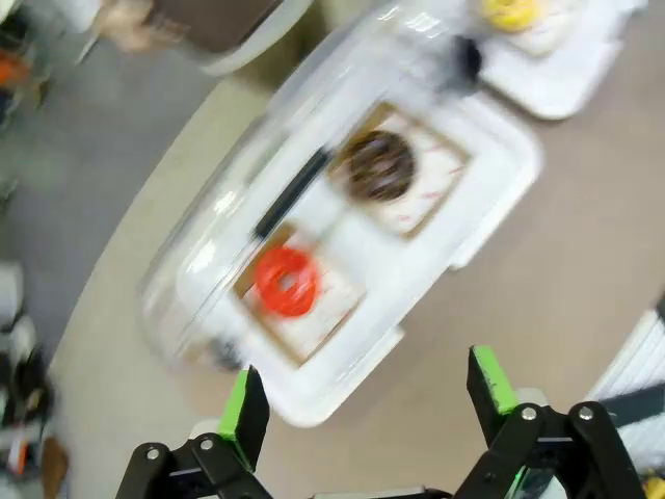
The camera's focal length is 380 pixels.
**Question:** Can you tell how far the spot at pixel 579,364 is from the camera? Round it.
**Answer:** From the viewpoint of this photo, the spot at pixel 579,364 is 0.38 m away.

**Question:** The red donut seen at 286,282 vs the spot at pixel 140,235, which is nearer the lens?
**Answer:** In this photo, of the red donut seen at 286,282 and the spot at pixel 140,235, the one closer to the camera is the red donut seen at 286,282.

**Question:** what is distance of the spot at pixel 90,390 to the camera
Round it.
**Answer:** The spot at pixel 90,390 is at a depth of 1.77 m.

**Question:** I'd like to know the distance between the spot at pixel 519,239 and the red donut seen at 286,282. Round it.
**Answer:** A straight line from the spot at pixel 519,239 to the red donut seen at 286,282 would be 0.30 m long.

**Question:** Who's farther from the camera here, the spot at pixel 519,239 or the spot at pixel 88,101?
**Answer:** Of the spot at pixel 519,239 and the spot at pixel 88,101, the more remote from the camera is the spot at pixel 88,101.

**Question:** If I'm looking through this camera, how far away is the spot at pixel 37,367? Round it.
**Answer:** The distance from the camera to the spot at pixel 37,367 is 1.96 m.

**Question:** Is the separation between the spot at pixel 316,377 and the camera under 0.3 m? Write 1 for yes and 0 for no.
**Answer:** 0

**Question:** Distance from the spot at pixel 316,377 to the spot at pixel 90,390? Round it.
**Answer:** The straight-line distance between the spot at pixel 90,390 and the spot at pixel 316,377 is 1.98 m.

